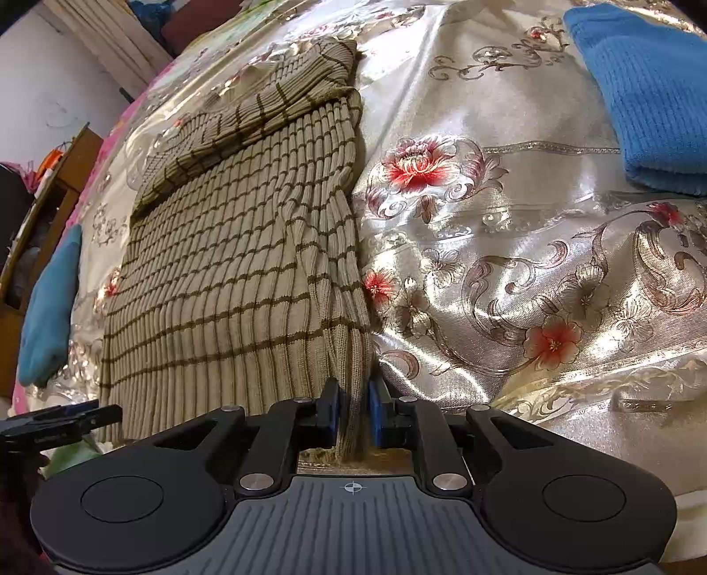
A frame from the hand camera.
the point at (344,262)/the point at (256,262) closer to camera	point at (344,262)
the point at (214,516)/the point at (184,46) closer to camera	point at (214,516)
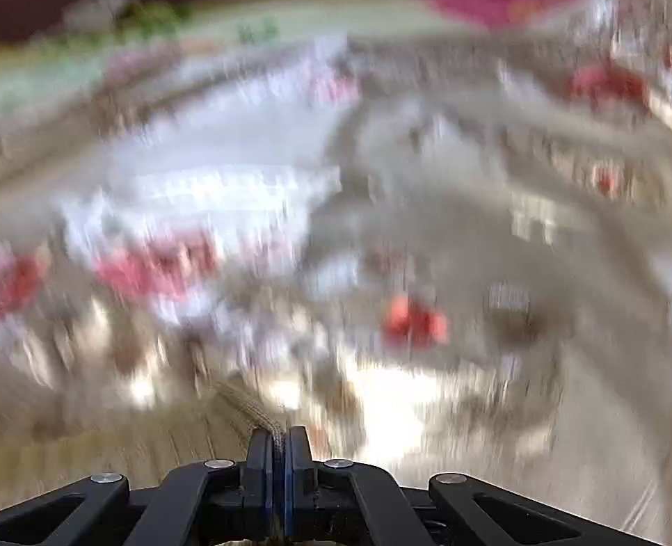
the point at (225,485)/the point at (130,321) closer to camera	point at (225,485)
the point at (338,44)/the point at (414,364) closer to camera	point at (414,364)
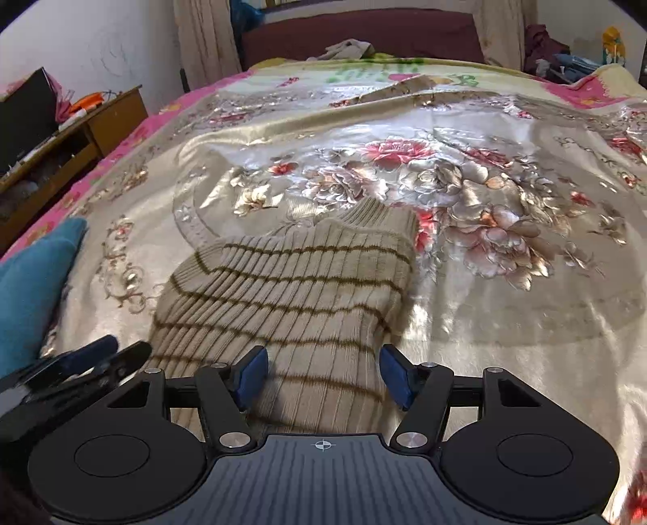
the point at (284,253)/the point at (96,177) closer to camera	point at (284,253)
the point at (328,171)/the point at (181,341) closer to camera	point at (181,341)
